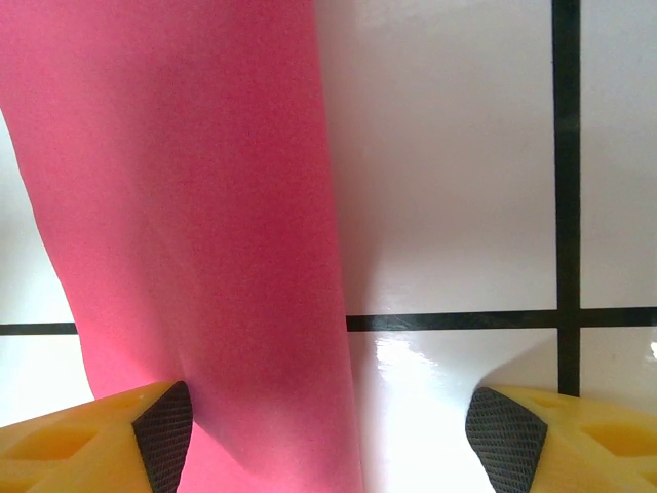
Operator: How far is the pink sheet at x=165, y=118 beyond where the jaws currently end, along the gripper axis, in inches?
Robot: 0.5in
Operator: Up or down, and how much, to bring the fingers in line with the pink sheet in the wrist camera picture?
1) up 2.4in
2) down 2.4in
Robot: 1
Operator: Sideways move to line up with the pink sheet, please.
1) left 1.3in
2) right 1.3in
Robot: 1
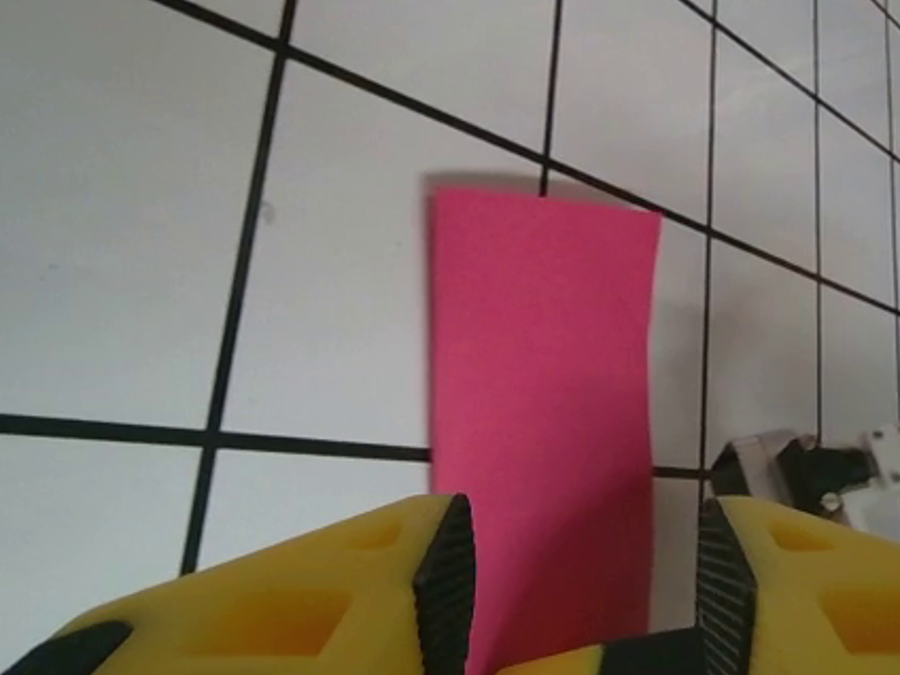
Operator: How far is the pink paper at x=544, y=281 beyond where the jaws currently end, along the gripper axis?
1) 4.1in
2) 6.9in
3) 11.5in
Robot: 2
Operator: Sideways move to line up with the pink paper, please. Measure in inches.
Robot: left 0.5in
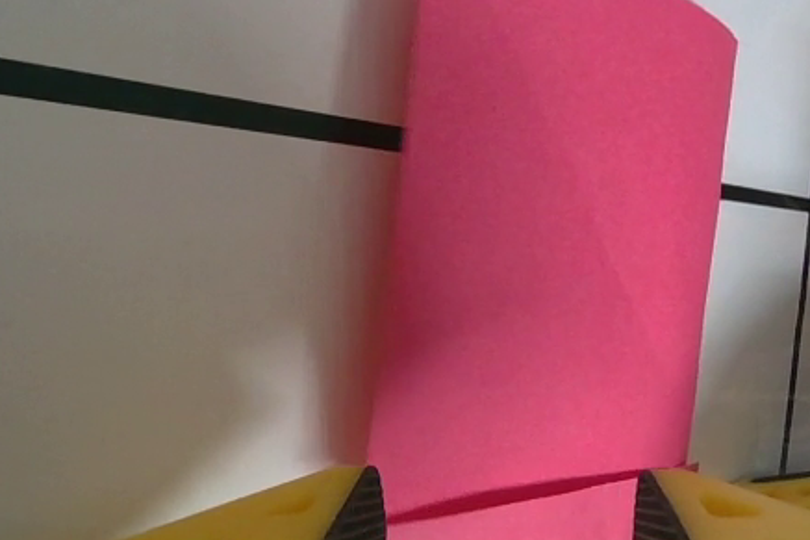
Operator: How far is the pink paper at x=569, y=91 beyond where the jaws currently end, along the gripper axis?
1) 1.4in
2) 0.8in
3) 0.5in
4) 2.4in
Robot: 4
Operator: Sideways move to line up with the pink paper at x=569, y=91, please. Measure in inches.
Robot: right 0.4in
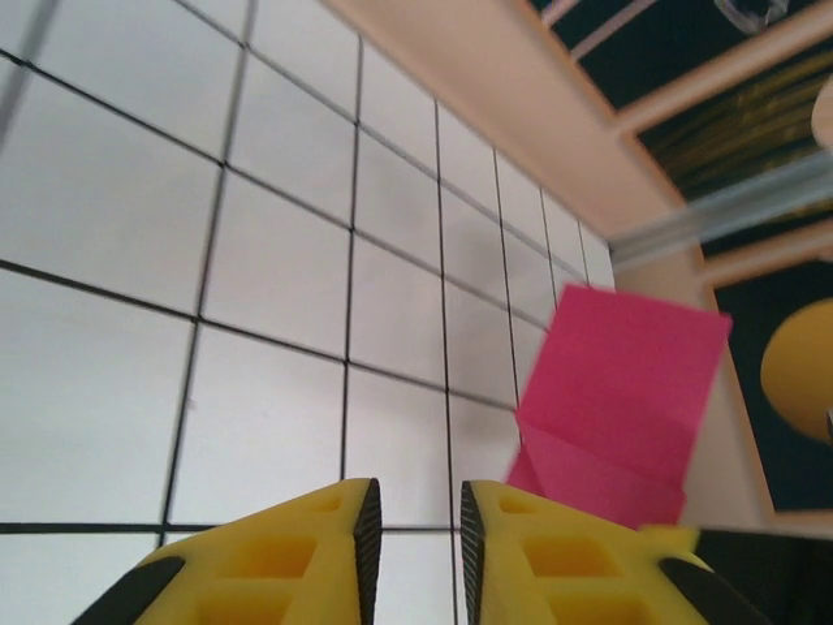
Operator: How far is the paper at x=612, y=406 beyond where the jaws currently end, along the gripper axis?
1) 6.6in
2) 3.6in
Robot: 1
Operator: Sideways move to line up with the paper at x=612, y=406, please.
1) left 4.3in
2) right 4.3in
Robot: 2
